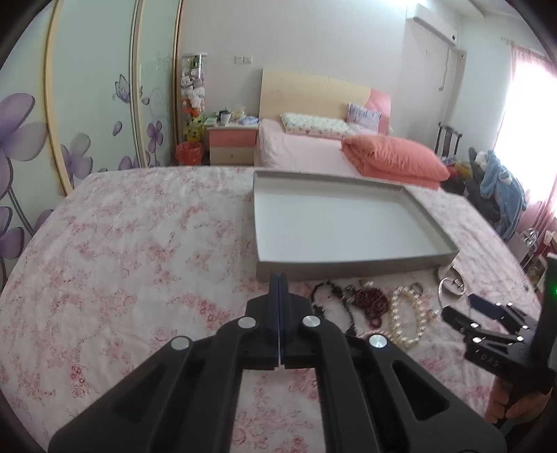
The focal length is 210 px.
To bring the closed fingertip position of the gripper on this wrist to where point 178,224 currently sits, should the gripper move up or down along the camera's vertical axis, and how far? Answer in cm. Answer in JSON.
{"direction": "up", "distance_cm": 3.9}

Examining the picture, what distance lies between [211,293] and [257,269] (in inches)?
2.21

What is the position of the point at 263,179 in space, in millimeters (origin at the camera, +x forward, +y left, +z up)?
(372, 25, 84)

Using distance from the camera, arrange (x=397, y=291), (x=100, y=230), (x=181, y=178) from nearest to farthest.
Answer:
1. (x=397, y=291)
2. (x=100, y=230)
3. (x=181, y=178)

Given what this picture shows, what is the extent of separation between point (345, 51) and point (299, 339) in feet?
8.376

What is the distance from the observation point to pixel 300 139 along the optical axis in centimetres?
162.4

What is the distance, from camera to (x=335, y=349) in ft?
0.205

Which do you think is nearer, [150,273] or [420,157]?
[150,273]

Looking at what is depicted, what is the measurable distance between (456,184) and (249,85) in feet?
7.974

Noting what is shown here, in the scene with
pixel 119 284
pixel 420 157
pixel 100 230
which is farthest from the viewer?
pixel 420 157

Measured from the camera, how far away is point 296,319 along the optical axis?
0.084 m

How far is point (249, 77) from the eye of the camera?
5.726ft

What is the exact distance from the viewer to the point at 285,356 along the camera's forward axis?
0.066 metres

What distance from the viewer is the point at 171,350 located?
6.1 centimetres

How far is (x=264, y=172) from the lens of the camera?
1.203 feet

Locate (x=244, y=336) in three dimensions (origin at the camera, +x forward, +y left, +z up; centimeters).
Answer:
(7.2, 1.3, -4.1)

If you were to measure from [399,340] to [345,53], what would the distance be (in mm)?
2513

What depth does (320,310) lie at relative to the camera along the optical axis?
210 millimetres

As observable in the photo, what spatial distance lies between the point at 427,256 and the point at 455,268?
10.3cm

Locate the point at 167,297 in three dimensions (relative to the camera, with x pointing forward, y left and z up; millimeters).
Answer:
(197, 118, -75)

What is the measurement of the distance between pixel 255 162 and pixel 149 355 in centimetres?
172.6

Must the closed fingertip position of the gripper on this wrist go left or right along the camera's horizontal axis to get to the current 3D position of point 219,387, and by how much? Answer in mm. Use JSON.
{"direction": "left", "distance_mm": 16}

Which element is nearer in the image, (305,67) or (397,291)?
(397,291)

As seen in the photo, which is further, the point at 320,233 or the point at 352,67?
the point at 352,67

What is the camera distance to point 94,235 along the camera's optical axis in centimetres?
24.1

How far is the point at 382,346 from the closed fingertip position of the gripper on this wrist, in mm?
79

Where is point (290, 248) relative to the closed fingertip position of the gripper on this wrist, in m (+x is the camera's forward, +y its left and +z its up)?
(0.144, -0.017, 0.007)
